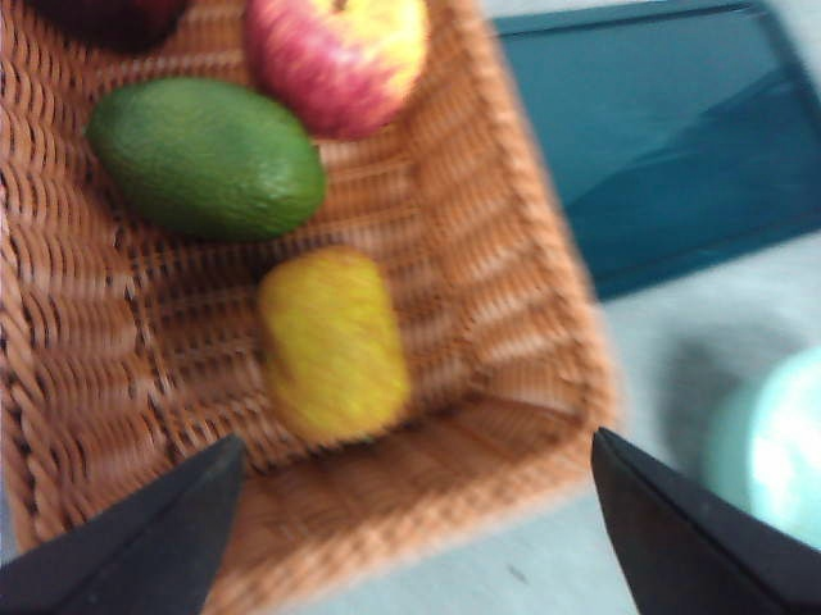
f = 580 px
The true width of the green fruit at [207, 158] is 5.6 centimeters.
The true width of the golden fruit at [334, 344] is 4.8 centimeters.
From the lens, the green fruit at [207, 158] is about 19.9 centimeters away.
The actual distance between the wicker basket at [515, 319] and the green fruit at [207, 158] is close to 13.2 centimeters.
